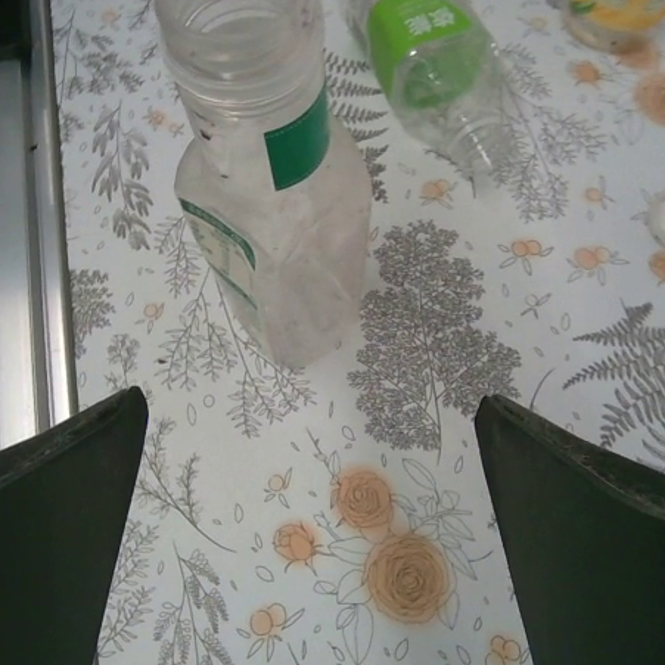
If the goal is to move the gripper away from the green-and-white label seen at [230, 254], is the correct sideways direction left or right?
right
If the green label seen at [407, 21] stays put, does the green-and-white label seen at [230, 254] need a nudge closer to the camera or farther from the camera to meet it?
farther
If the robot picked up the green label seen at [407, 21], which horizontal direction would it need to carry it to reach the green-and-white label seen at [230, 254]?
left
